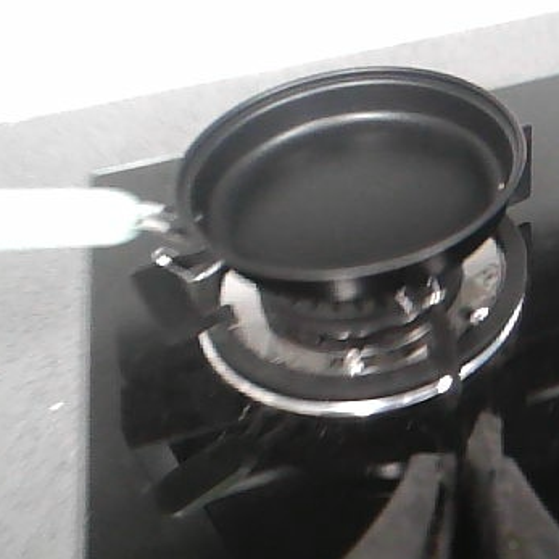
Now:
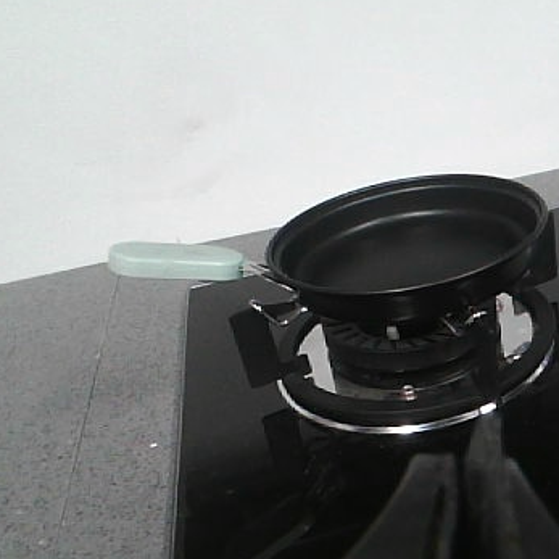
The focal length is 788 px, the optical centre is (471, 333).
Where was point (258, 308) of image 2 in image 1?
[167, 262]
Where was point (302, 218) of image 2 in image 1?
[214, 128]
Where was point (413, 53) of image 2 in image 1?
out of view
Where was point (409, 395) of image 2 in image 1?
[355, 365]
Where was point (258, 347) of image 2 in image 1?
[171, 302]
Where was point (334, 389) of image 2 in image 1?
[266, 347]
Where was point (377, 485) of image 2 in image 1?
[317, 485]
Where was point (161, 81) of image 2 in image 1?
out of view
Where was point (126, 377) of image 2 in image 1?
[21, 303]
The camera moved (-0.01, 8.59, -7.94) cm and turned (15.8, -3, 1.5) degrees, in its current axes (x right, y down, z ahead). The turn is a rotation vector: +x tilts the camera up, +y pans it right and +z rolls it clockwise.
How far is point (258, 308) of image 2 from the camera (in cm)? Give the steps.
Same point in image 1: (167, 262)
Lens distortion: small
Corrected for the turn = (167, 262) rotated by (-15.8, 3, -1.5) degrees = (211, 488)
Shift in y = 488 − 308 = 180 px
Pixels from centre = 488 − 333 = 155 px
Depth = (focal length × move down − pixels from centre × move ahead) ÷ shift = (788 × 8.59 − 155 × (-7.94)) ÷ 180 = (6768.92 − (-1230.7)) ÷ 180 = 7999.62 ÷ 180 = 44.4 cm
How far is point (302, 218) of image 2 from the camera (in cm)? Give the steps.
Same point in image 1: (214, 128)
Lens distortion: small
Corrected for the turn = (214, 128) rotated by (-15.8, 3, -1.5) degrees = (264, 357)
Shift in y = 357 − 218 = 139 px
Pixels from centre = 357 − 333 = 24 px
Depth = (focal length × move down − pixels from centre × move ahead) ÷ shift = (788 × 8.59 − 24 × (-7.94)) ÷ 139 = (6768.92 − (-190.56)) ÷ 139 = 6959.48 ÷ 139 = 50.1 cm
